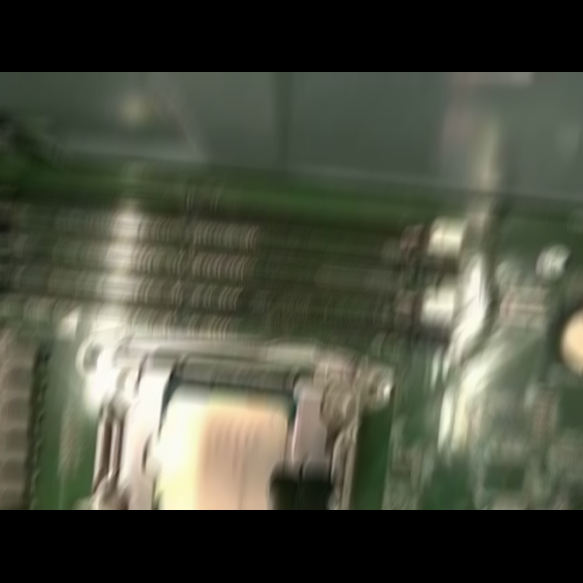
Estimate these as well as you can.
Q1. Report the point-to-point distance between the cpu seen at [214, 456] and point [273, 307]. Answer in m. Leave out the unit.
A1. 0.051

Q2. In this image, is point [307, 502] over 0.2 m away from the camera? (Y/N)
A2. N

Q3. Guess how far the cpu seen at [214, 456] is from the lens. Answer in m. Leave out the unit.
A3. 0.177

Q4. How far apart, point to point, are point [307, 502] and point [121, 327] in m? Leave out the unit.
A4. 0.083

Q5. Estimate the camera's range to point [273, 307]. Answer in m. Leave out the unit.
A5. 0.181

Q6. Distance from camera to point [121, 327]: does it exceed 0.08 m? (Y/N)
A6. Y

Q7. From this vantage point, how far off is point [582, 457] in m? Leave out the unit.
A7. 0.188

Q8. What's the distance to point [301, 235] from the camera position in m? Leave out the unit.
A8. 0.180

